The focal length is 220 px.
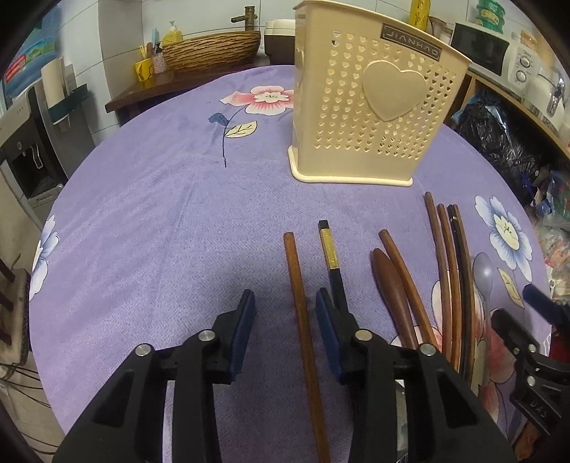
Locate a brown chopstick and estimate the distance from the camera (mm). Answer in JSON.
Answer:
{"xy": [299, 309], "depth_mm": 124}

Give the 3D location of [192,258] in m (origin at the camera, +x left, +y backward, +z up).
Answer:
(0.064, -0.141, -0.013)

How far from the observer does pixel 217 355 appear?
0.068 metres

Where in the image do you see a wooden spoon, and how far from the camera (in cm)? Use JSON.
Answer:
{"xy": [387, 280], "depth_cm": 12.8}

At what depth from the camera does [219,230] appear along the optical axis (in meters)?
0.156

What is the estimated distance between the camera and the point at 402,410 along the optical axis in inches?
3.30

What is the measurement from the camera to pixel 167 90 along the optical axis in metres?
0.513

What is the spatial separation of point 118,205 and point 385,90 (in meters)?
0.250

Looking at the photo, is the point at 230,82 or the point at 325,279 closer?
the point at 325,279

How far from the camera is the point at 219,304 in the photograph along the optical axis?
125 millimetres

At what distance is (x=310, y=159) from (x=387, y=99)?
0.083 m

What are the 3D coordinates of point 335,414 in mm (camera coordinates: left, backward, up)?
(-28, -90, -97)

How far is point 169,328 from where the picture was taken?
112 mm

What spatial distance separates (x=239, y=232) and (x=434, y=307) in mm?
155

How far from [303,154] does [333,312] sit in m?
0.130

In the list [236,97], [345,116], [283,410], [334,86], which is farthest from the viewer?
[236,97]

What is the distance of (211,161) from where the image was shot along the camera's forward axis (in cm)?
20.2

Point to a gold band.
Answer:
(329, 249)

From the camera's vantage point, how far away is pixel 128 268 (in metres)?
0.131

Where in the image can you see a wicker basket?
[210, 50]

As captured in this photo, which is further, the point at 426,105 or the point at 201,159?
the point at 201,159

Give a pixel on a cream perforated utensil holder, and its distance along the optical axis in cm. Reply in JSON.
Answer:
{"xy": [371, 117], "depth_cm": 13.9}
